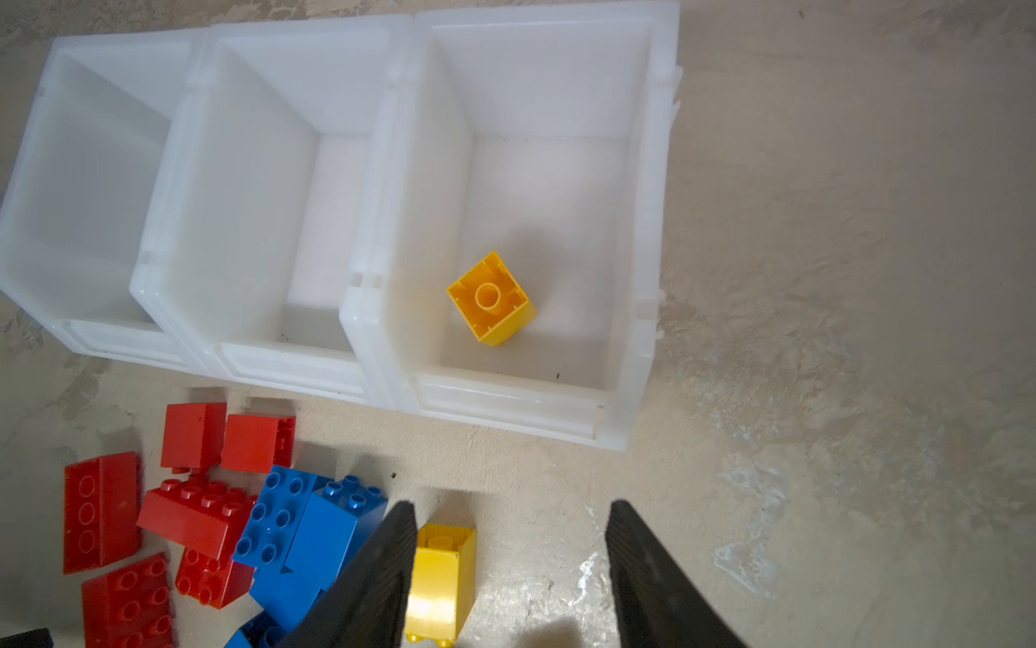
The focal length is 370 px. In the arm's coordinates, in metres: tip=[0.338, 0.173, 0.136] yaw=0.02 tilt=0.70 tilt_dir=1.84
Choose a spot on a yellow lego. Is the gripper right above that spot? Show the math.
Yellow lego: at (491, 300)
Where the gripper would land: (551, 456)
Error right in the picture ≈ -0.025 m
Error up in the picture ≈ 0.077 m
Picture right, in the arm's axes = (cos(yaw), sin(yaw)) = (cos(0.02), sin(0.02)) = (1.000, 0.020)
Picture up, in the arm's axes = (-sin(yaw), cos(yaw)) = (-0.020, 1.000)
Move = error right × picture right + error up × picture up = -0.025 × (1.000, 0.020) + 0.077 × (-0.020, 1.000) = (-0.027, 0.076) m
Goal = tip + move = (0.338, 0.173) + (-0.027, 0.076) = (0.311, 0.249) m
Length of the move = √((-0.027)² + 0.076²) = 0.081 m
Lined up (within 0.02 m)? 0.081 ≥ 0.02, so no
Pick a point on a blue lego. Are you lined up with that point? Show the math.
Blue lego: at (343, 514)
Where the gripper would land: (551, 456)
Error right in the picture ≈ -0.111 m
Error up in the picture ≈ -0.027 m
Picture right, in the arm's axes = (cos(yaw), sin(yaw)) = (cos(0.02), sin(0.02)) = (1.000, 0.020)
Picture up, in the arm's axes = (-sin(yaw), cos(yaw)) = (-0.020, 1.000)
Move = error right × picture right + error up × picture up = -0.111 × (1.000, 0.020) + (-0.027) × (-0.020, 1.000) = (-0.110, -0.029) m
Goal = tip + move = (0.338, 0.173) + (-0.110, -0.029) = (0.228, 0.144) m
Length of the move = √((-0.110)² + (-0.029)²) = 0.114 m
Lined up (within 0.02 m)? 0.114 ≥ 0.02, so no
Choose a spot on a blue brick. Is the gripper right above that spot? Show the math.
Blue brick: at (286, 595)
Where the gripper would land: (551, 456)
Error right in the picture ≈ -0.157 m
Error up in the picture ≈ -0.075 m
Picture right, in the arm's axes = (cos(yaw), sin(yaw)) = (cos(0.02), sin(0.02)) = (1.000, 0.020)
Picture up, in the arm's axes = (-sin(yaw), cos(yaw)) = (-0.020, 1.000)
Move = error right × picture right + error up × picture up = -0.157 × (1.000, 0.020) + (-0.075) × (-0.020, 1.000) = (-0.155, -0.078) m
Goal = tip + move = (0.338, 0.173) + (-0.155, -0.078) = (0.183, 0.095) m
Length of the move = √((-0.155)² + (-0.078)²) = 0.174 m
Lined up (within 0.02 m)? 0.174 ≥ 0.02, so no
